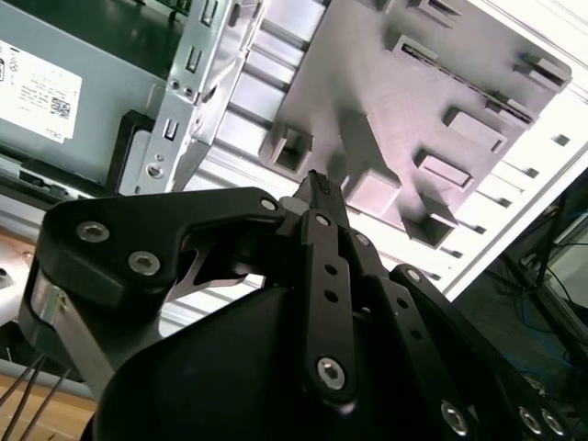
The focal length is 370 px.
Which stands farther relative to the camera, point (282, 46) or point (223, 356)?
point (282, 46)

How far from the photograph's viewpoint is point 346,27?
30.5cm

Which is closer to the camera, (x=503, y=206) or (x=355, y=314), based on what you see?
(x=355, y=314)

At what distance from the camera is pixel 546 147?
0.36m

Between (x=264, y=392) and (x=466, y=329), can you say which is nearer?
(x=264, y=392)

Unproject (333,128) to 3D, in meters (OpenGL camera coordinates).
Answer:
(0.039, 0.086, -0.351)

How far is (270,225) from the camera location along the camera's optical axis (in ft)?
0.37

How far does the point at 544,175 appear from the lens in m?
0.37

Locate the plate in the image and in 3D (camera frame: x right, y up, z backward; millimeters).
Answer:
(386, 102), at (86, 106, -335)

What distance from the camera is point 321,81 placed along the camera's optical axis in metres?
0.33

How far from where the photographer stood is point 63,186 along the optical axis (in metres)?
0.21

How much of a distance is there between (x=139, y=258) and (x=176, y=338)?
2.0cm

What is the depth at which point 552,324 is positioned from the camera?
994mm

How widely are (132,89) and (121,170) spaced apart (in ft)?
0.14

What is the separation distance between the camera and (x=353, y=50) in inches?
12.37

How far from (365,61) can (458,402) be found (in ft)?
0.99

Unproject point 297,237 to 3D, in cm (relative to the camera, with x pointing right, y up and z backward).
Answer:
(0.1, -0.6, -11.5)

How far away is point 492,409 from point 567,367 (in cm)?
224.1
